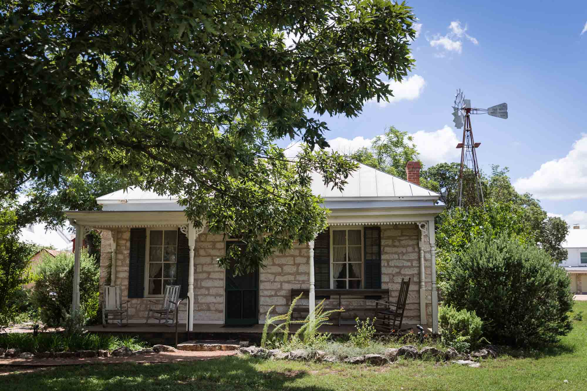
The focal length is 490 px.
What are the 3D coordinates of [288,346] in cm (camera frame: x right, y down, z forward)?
(-10, 289, 931)

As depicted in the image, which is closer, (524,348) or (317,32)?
(317,32)

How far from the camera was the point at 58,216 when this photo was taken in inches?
790

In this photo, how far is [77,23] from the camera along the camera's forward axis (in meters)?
4.77

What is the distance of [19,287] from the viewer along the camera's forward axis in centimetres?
1030

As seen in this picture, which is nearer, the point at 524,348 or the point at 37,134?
the point at 37,134

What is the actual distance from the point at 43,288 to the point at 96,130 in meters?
10.2

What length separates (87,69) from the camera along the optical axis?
18.9 ft

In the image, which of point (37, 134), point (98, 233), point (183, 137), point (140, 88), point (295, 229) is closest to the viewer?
point (37, 134)

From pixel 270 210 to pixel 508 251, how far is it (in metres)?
5.62

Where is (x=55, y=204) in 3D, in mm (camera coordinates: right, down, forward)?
(-9404, 349, 19297)

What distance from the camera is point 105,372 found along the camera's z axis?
7.53 m

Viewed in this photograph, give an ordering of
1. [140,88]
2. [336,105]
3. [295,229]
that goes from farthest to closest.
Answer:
[140,88] > [295,229] > [336,105]

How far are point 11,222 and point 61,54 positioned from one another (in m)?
6.99

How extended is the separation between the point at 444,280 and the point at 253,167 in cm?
837

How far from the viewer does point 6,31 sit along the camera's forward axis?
13.8 feet

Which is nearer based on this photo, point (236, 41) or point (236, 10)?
point (236, 41)

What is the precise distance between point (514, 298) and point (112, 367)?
7.67 meters

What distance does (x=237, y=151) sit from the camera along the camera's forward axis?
647 cm

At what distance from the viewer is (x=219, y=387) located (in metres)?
6.73

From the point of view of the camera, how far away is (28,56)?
14.2 feet

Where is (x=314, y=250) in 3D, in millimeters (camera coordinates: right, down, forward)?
(522, 1338, 11953)

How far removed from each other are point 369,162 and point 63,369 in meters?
19.7
